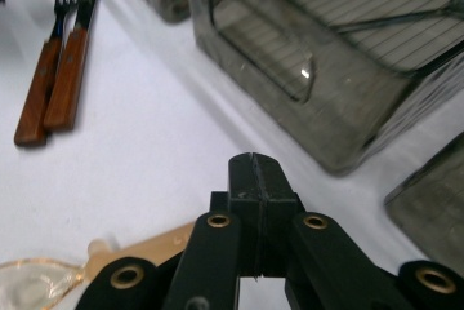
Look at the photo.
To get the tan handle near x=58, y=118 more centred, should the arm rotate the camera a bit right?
no
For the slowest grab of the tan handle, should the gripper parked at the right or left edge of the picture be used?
right
